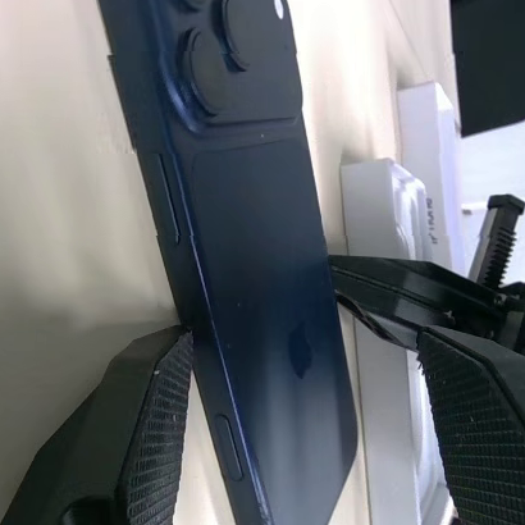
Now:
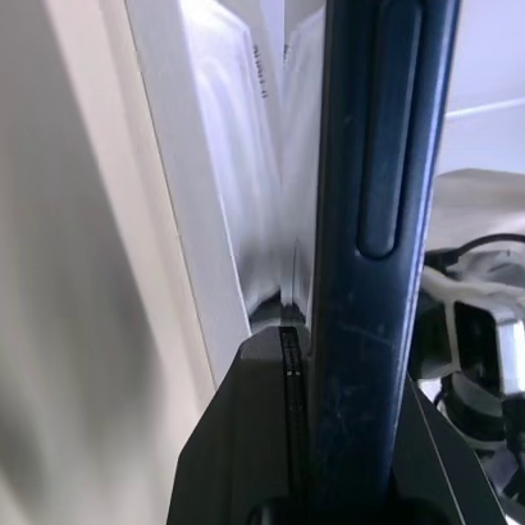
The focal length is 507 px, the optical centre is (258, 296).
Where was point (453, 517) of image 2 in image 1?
on the gripper
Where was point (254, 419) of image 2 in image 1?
moved
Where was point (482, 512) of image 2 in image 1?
on the gripper
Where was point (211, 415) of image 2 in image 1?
on the gripper
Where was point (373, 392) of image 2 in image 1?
on the gripper
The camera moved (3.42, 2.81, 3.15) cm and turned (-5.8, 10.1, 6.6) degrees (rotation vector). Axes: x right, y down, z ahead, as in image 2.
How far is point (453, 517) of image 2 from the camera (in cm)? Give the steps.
In image 1: it moves with the camera, so can't triangulate
Depth ≈ 5.7 cm
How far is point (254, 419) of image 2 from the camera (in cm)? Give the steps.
In image 1: it moved, so can't triangulate
Depth ≈ 6.8 cm
